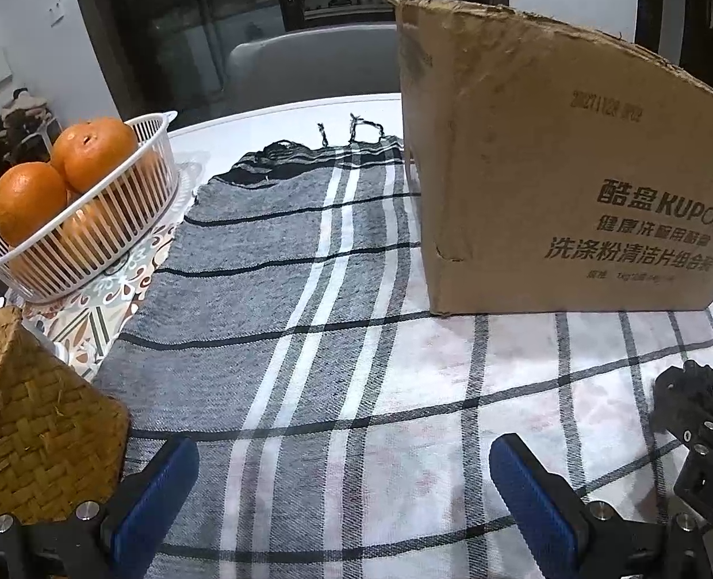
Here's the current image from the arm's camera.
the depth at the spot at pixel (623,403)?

Measured from the camera, the spot at pixel (623,403) is 14.1 cm away.

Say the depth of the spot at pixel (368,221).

From the lens, the spot at pixel (368,221) is about 24.9 cm away.

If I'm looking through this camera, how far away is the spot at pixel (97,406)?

Measured from the camera, the spot at pixel (97,406) is 13.6 cm away.

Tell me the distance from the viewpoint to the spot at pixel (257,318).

The spot at pixel (257,318) lies at roughly 19.9 cm from the camera.

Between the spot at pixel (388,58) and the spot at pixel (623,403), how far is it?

Straight-line distance, the spot at pixel (623,403) to the spot at pixel (388,58): 52.1 cm.

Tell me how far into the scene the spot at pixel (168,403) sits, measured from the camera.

The spot at pixel (168,403) is at a depth of 16.6 cm.

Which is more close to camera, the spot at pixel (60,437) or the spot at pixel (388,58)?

The nearer to the camera, of the spot at pixel (60,437) and the spot at pixel (388,58), is the spot at pixel (60,437).

